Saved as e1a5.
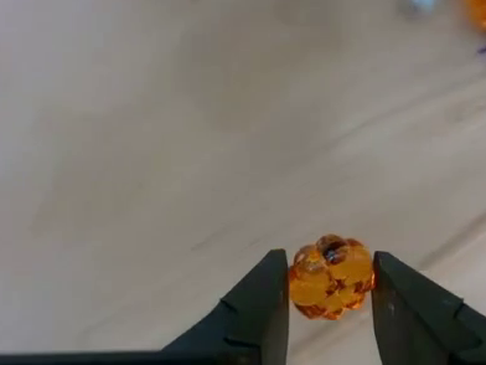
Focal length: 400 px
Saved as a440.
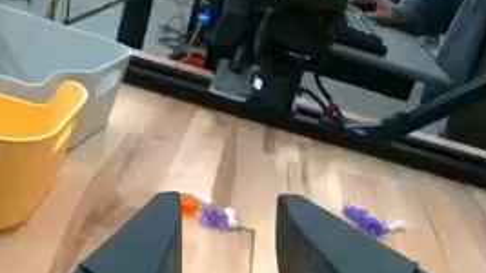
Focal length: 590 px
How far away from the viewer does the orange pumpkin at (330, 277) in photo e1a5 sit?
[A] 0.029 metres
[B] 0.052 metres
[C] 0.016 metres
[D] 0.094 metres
D
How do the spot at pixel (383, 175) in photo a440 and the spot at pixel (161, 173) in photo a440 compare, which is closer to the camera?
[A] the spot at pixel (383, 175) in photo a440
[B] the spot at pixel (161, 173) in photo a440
B
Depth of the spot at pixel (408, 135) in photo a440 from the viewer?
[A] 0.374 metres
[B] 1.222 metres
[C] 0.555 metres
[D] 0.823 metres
D
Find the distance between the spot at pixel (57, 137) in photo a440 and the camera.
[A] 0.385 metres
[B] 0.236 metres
A
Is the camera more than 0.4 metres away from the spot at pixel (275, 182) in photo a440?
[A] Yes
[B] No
A
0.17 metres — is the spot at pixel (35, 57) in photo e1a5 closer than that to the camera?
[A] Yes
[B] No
A
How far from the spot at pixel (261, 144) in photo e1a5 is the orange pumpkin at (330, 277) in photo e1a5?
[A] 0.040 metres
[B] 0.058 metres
B
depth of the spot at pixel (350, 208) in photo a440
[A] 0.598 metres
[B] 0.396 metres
A
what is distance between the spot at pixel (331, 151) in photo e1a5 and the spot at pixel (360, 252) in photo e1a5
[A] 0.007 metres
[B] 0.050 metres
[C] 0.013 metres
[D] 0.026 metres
B
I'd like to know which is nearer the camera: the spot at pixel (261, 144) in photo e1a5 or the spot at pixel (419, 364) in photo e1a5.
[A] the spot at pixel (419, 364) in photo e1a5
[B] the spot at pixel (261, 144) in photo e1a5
A
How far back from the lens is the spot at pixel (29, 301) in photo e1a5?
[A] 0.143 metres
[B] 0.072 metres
A
